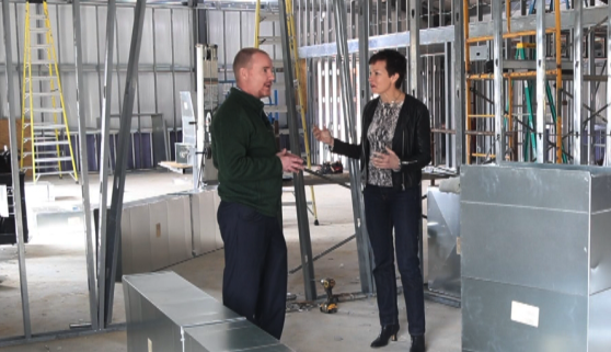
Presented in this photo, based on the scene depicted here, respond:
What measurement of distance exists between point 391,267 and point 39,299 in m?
3.06

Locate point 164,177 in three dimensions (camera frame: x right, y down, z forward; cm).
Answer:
(-283, 1, 1530)

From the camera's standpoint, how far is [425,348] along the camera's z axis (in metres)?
4.33

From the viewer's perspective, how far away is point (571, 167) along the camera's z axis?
2875mm

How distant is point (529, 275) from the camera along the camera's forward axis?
271cm

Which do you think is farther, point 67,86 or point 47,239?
point 67,86

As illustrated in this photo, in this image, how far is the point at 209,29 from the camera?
58.2ft

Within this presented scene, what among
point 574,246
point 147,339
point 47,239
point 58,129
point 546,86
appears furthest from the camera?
point 58,129

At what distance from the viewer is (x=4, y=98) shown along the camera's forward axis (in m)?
16.2

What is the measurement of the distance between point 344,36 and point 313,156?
10.7 metres

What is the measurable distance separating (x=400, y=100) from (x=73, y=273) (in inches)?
154

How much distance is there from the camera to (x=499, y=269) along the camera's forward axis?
2.82m

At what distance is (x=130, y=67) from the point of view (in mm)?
4667

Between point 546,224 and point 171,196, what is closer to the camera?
point 546,224

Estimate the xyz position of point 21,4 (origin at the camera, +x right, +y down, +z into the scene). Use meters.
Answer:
(-5.95, -3.61, 15.94)

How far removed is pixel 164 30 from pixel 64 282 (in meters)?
11.8

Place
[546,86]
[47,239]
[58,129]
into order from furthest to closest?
[58,129] > [47,239] > [546,86]

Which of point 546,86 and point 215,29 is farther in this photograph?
point 215,29

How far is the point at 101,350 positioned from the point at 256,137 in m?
1.89

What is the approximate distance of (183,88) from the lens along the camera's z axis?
17862mm

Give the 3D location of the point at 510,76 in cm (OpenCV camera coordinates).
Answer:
(186, -90, 655)

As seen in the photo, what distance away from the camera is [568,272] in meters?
2.57

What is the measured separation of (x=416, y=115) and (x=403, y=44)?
26.4ft
